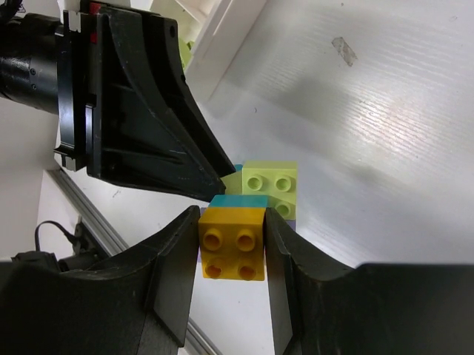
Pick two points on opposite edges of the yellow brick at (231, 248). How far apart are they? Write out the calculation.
Actual size ≈ 3.4 cm
Edge pixels: (231, 279), (232, 208)
Size in pixels = √((232 - 231)² + (279 - 208)²) = 71 px
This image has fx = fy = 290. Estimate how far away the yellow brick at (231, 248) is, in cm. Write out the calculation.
Depth = focal length × actual size / size in pixels = 290 × 3.4 / 71 = 13.9 cm
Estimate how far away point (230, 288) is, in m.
0.359
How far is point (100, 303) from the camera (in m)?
0.050
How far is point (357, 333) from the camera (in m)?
0.035
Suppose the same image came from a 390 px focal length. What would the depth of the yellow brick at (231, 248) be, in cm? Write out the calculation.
Depth = focal length × actual size / size in pixels = 390 × 3.4 / 71 = 18.7 cm
